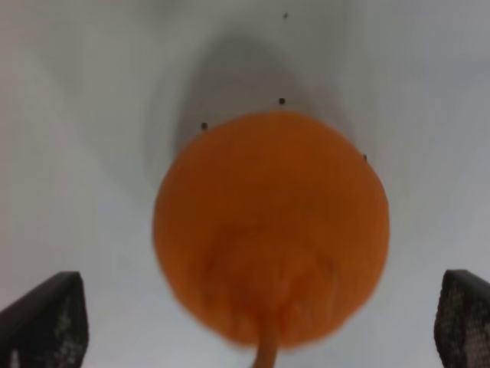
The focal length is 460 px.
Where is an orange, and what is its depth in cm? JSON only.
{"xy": [271, 225], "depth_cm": 13.9}
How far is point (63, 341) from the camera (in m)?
0.10
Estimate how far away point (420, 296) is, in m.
0.21
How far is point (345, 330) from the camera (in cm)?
22.0
